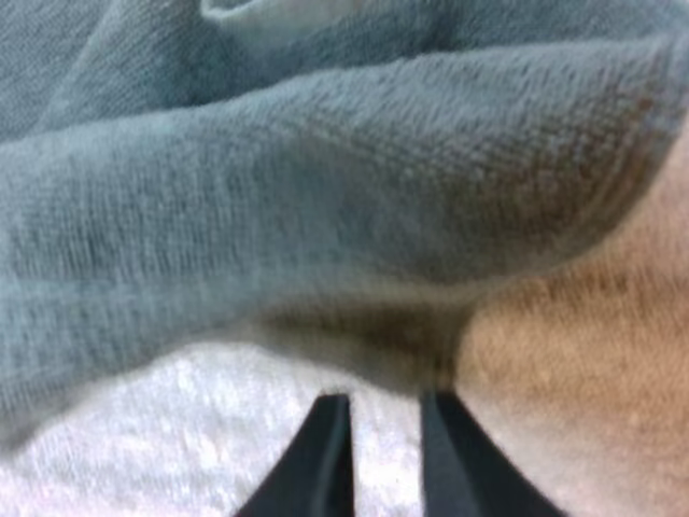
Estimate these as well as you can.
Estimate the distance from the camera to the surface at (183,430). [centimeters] About 21.2 cm
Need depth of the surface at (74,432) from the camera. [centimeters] About 21.5 cm
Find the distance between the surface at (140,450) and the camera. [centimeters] About 21.4 cm
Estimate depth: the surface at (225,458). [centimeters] About 21.0 cm
